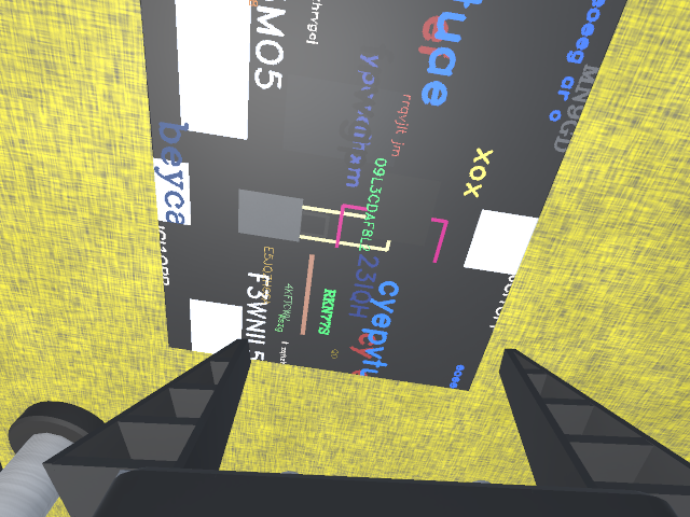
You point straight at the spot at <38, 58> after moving 8 inches left and 3 inches up.
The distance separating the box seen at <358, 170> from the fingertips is 3 inches.
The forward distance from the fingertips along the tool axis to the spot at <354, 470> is 6 inches.
